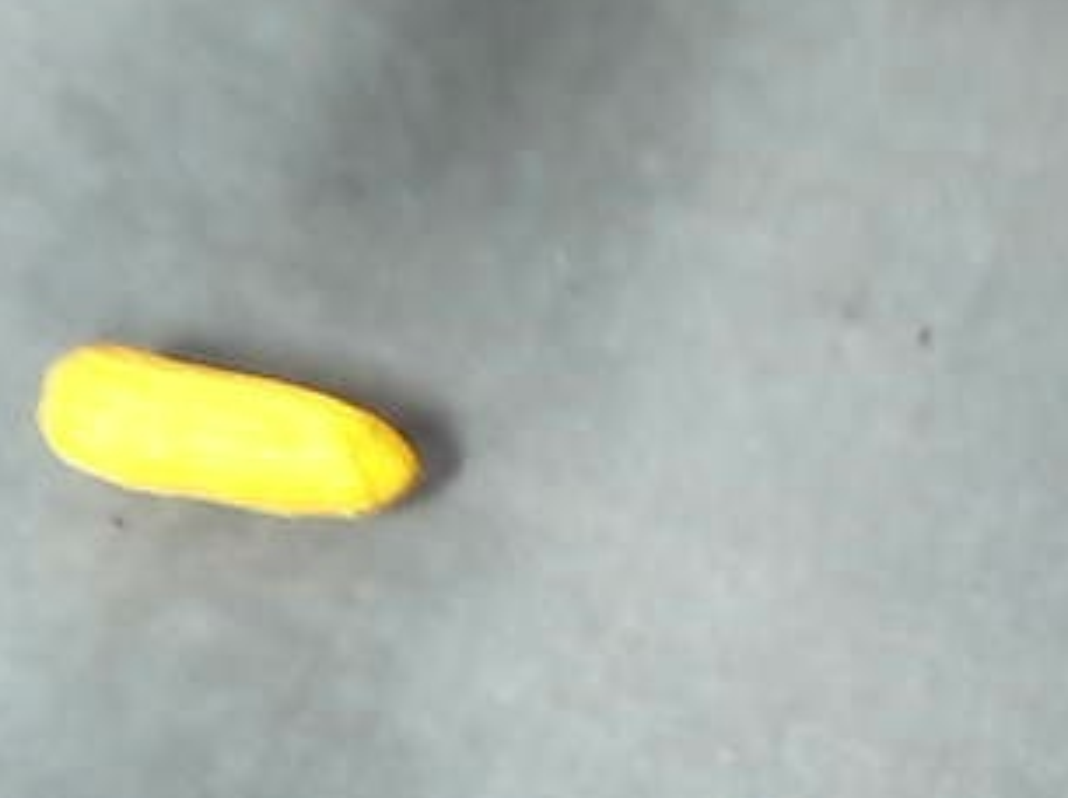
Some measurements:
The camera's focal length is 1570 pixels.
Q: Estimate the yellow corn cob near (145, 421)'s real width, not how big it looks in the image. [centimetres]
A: 4.0cm
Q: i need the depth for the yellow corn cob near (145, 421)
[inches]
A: 19.1in
